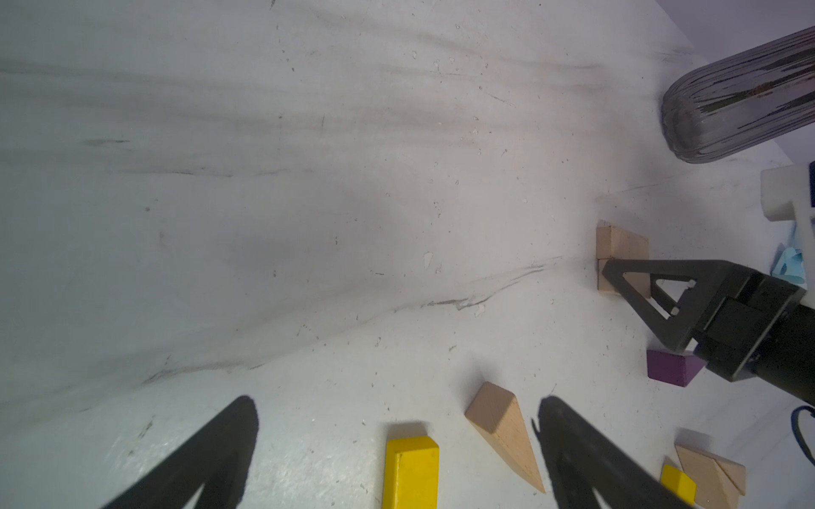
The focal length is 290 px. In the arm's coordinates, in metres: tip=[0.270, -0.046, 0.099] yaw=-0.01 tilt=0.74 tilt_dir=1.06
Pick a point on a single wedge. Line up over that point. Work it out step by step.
Single wedge: pixel (502, 432)
Where the gripper would land: (346, 365)
Gap right in the picture ≈ 0.090 m
Gap up in the picture ≈ -0.039 m
Picture right, in the arm's axes = (cos(yaw), sin(yaw)) = (cos(-0.01), sin(-0.01)) = (1.000, -0.010)
Picture up, in the arm's axes = (-sin(yaw), cos(yaw)) = (0.010, 1.000)
Move = gap right * picture right + gap up * picture up = 0.090 * (1.000, -0.010) + (-0.039) * (0.010, 1.000) = (0.090, -0.040) m
Target = tip + move = (0.270, -0.046) + (0.090, -0.040) = (0.360, -0.086) m
Distance to move = sqrt(0.090^2 + (-0.040)^2) = 0.098 m
Lined up before moving (within 0.02 m)? 0.098 >= 0.02, so no
